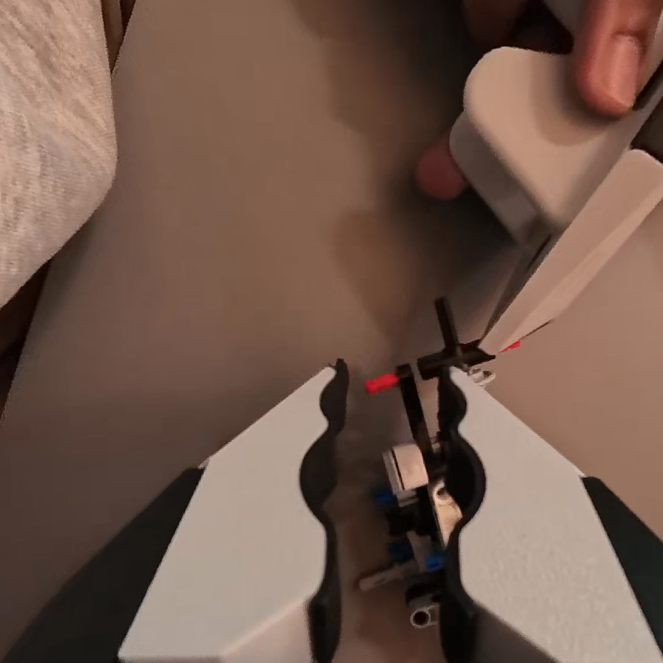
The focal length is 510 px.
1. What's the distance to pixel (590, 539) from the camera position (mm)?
Looks like 71 millimeters.
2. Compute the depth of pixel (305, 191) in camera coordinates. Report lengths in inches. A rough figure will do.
8 inches.
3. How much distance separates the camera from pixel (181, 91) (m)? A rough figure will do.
About 0.19 meters from the camera.
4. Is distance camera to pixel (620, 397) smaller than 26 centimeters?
Yep
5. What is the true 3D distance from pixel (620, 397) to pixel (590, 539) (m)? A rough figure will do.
Somewhere around 0.16 meters.
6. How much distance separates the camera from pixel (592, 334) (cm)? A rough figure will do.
20 centimeters, roughly.
